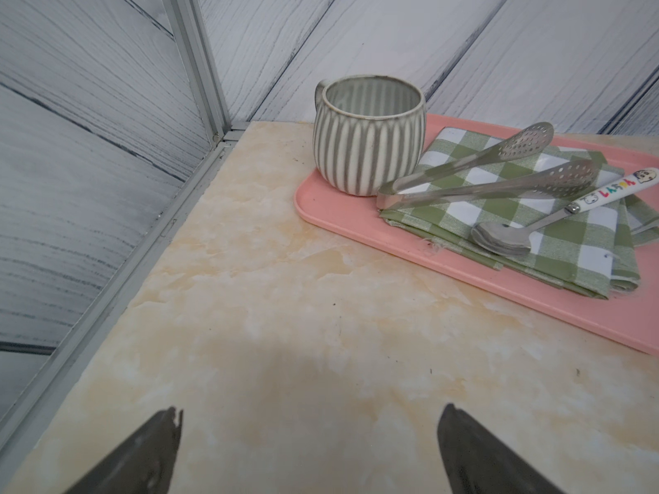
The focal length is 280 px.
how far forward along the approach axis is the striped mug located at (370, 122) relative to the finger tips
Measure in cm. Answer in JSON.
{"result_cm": 17.6}
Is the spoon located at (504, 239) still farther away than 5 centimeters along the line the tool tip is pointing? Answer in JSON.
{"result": true}
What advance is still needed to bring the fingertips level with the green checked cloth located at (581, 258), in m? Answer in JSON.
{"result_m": 0.113}
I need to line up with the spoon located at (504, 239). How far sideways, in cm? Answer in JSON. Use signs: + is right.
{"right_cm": 14.6}
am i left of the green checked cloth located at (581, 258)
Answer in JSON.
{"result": true}
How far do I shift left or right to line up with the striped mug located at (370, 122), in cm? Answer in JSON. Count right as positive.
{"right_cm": 5.5}
